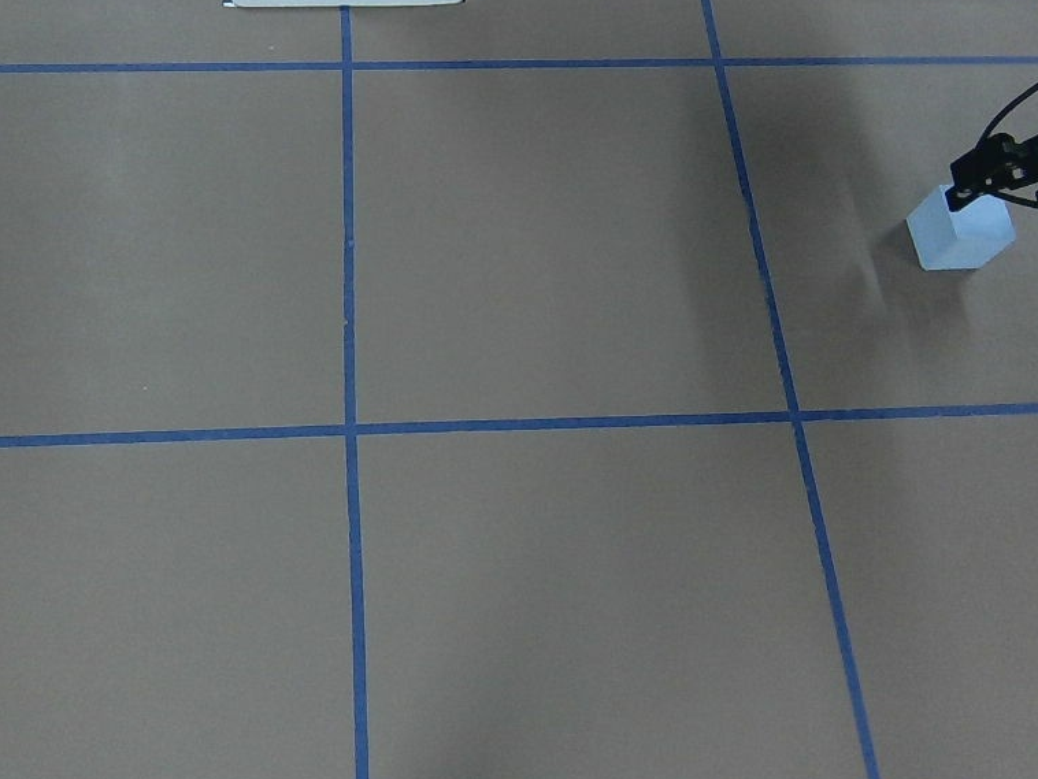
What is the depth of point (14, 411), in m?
0.827
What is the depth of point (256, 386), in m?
0.847
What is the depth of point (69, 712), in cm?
73.2
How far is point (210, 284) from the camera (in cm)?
88.8
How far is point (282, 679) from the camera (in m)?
0.750
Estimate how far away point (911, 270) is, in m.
0.927
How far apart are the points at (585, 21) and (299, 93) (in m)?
0.327
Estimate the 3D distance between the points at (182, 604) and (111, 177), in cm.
41.7
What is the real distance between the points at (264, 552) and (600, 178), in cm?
49.0
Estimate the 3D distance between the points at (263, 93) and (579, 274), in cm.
37.4
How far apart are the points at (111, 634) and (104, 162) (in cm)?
44.6
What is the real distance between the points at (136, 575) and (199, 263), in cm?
28.7
